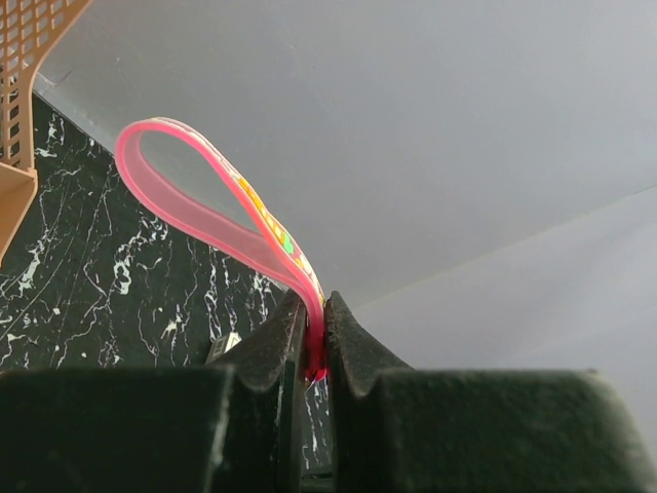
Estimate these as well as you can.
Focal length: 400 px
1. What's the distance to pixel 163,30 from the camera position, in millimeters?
about 477 millimeters
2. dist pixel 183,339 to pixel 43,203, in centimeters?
about 22.3 centimeters
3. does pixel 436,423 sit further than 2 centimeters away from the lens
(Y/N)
Y
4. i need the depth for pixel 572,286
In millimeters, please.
about 785 millimeters
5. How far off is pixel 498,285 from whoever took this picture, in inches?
about 33.9 inches
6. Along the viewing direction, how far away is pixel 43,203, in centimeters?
about 41.5 centimeters
